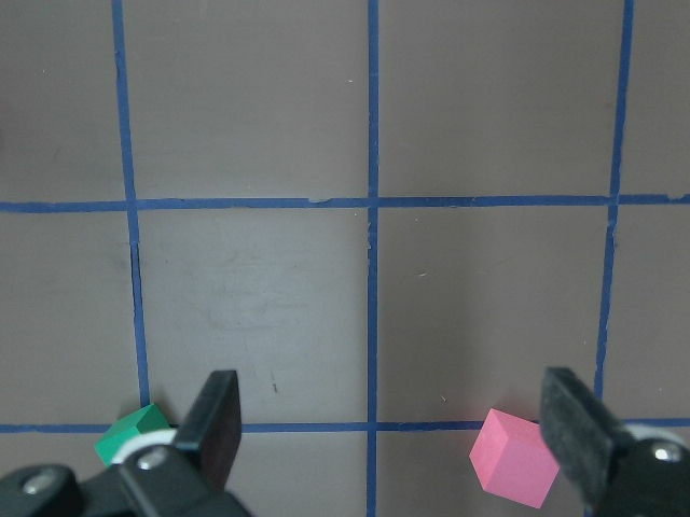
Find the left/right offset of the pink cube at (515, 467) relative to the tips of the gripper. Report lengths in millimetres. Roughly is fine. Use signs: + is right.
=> 134
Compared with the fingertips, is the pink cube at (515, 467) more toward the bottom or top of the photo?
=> bottom
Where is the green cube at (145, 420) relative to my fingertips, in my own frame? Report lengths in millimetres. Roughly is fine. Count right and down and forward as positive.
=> -225, 190, 301
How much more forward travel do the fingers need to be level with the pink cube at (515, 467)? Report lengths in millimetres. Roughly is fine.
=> 276
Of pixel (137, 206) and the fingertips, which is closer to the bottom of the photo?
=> the fingertips
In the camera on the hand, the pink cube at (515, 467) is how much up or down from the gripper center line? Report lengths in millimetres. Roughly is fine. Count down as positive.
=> 220
